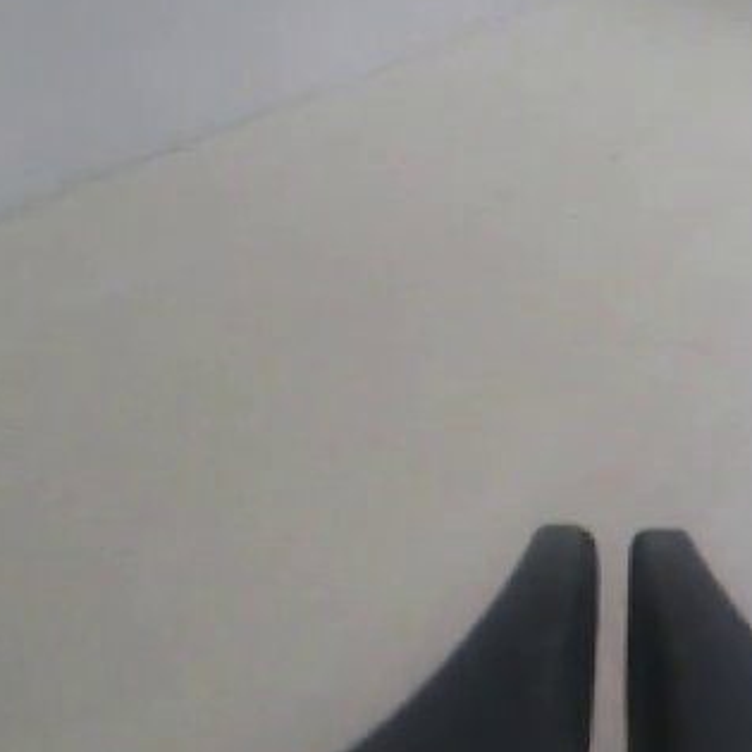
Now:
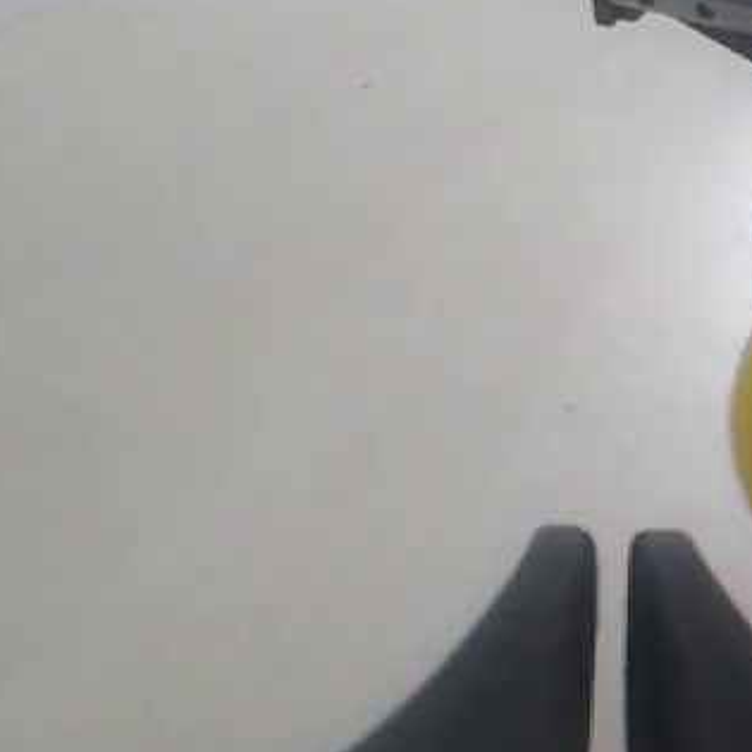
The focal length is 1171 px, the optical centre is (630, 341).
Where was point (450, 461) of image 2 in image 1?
[676, 501]
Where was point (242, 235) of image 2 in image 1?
[506, 288]
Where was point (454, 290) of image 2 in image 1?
[685, 350]
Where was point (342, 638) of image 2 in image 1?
hidden
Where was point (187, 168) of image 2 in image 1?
[462, 226]
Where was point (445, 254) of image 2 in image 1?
[677, 317]
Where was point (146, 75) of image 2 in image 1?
[430, 143]
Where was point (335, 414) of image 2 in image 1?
[580, 450]
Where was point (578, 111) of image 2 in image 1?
out of view
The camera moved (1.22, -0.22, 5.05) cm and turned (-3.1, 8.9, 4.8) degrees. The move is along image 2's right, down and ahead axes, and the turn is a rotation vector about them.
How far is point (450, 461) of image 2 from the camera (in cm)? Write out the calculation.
In image 1: (676, 501)
Lens distortion: small
Corrected for the turn = (676, 501) rotated by (3.1, -8.9, -4.8) degrees = (505, 441)
Disparity in x = 505 - 450 = 55 px
Pixels from centre = 505 - 630 = -125 px
Depth = (focal length * move right - pixels from centre * move ahead) / disparity = (1171 * 1.22 - (-125) * 5.05) / 55 = (1428.62 - (-631.25)) / 55 = 2059.87 / 55 = 37.5 cm
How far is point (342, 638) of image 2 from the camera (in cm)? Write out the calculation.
In image 1: hidden, so can't triangulate
Estimated depth: about 31.4 cm
